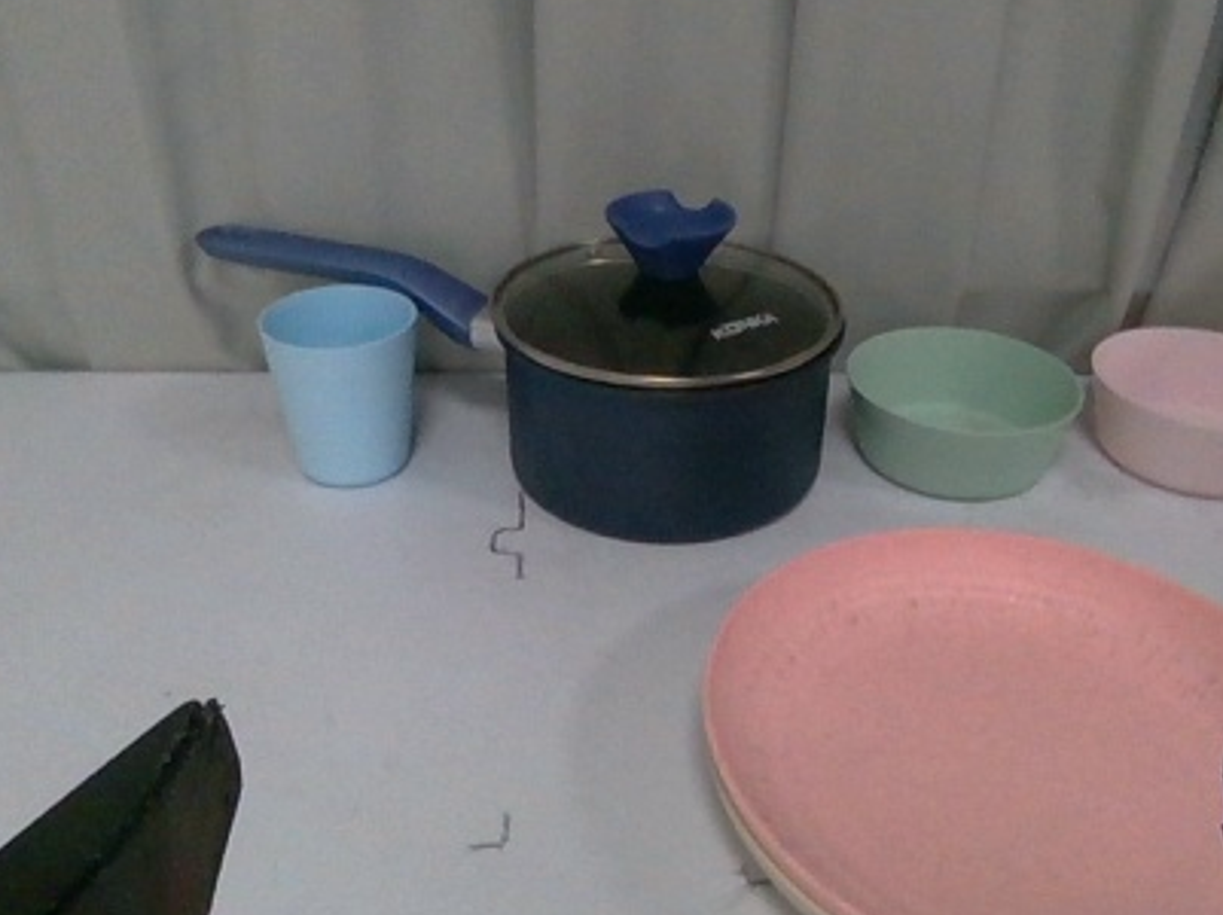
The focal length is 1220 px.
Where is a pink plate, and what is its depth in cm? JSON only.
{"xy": [971, 727], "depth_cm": 45.7}
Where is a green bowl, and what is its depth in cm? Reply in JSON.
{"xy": [950, 379], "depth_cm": 67.6}
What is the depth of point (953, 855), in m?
0.405
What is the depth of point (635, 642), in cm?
51.2
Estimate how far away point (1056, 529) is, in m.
0.589
